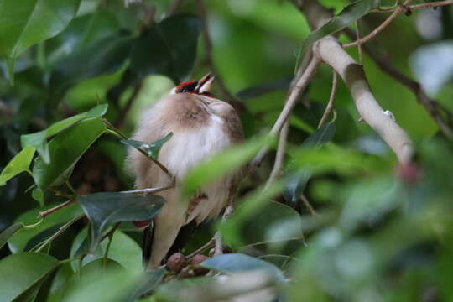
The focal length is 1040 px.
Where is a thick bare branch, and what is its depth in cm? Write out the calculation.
Pixel: (365, 97)
Edge pixels: (321, 39), (410, 159)
Span in pixels = √((410 − 321)² + (159 − 39)²) = 149 px
Physical span ≈ 8.1 cm
Distance = focal length × physical span ÷ span in pixels = 1040 × 8.1 ÷ 149 = 56.5 cm
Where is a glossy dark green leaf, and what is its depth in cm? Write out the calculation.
Pixel: (56, 129)
Edge pixels: (22, 147), (106, 104)
Span in pixels = √((106 − 22)² + (147 − 104)²) = 94 px
Physical span ≈ 4.8 cm
Distance = focal length × physical span ÷ span in pixels = 1040 × 4.8 ÷ 94 = 53.1 cm
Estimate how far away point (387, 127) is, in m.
0.511
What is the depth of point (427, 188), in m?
0.388
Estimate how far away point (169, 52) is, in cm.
77.9
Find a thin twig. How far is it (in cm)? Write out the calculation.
Pixel: (286, 127)
Edge pixels: (268, 187), (309, 49)
Span in pixels = √((309 − 268)² + (187 − 49)²) = 144 px
Physical span ≈ 8.9 cm
Distance = focal length × physical span ÷ span in pixels = 1040 × 8.9 ÷ 144 = 64.3 cm
